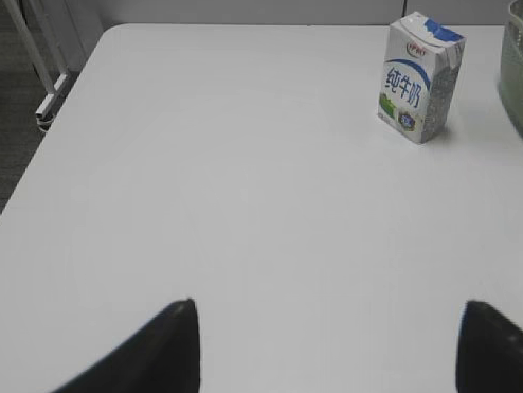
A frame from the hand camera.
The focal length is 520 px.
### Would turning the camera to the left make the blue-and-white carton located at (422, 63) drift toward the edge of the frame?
yes

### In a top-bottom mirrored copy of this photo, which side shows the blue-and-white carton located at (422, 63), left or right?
right

